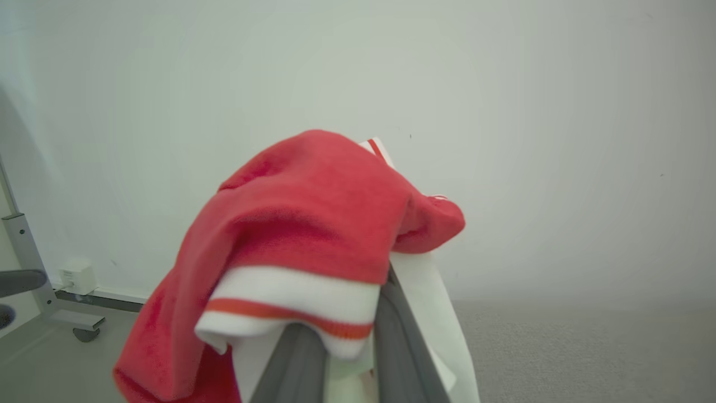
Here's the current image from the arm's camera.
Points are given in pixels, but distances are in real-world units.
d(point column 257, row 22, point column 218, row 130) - 25.3 centimeters
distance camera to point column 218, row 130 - 65.7 centimeters
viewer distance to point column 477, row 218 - 64.6 centimeters
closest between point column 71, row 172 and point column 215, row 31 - point column 215, row 31
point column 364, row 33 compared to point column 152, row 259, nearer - point column 364, row 33
